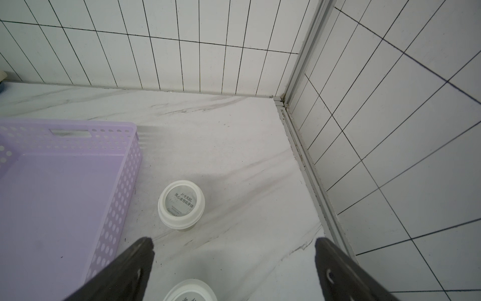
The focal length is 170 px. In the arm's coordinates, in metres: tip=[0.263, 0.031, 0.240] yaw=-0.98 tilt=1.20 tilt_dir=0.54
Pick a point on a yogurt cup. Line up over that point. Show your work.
Yogurt cup: at (181, 205)
Going straight down, the gripper lands at: (214, 288)
Offset right in the picture ≈ -0.065 m
Offset up in the picture ≈ 0.092 m
Picture right, in the arm's axes = (cos(yaw), sin(yaw)) = (cos(-0.98), sin(-0.98)) = (0.557, -0.830)
Picture up, in the arm's axes = (-sin(yaw), cos(yaw)) = (0.830, 0.557)
Move = offset right * picture right + offset up * picture up = -0.065 * (0.557, -0.830) + 0.092 * (0.830, 0.557) = (0.040, 0.105) m
Target = tip + move = (0.263, 0.031) + (0.040, 0.105) = (0.303, 0.136) m
Distance to move = sqrt(0.040^2 + 0.105^2) = 0.112 m
Lined up already (within 0.02 m)? 0.112 >= 0.02, so no
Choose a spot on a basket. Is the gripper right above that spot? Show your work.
Basket: at (69, 164)
Going straight down, the gripper lands at: (214, 288)
Offset right in the picture ≈ -0.318 m
Offset up in the picture ≈ 0.182 m
Picture right, in the arm's axes = (cos(yaw), sin(yaw)) = (cos(-0.98), sin(-0.98)) = (0.557, -0.830)
Picture up, in the arm's axes = (-sin(yaw), cos(yaw)) = (0.830, 0.557)
Move = offset right * picture right + offset up * picture up = -0.318 * (0.557, -0.830) + 0.182 * (0.830, 0.557) = (-0.026, 0.365) m
Target = tip + move = (0.263, 0.031) + (-0.026, 0.365) = (0.237, 0.396) m
Distance to move = sqrt((-0.026)^2 + 0.365^2) = 0.366 m
Lined up (within 0.02 m)? 0.366 >= 0.02, so no
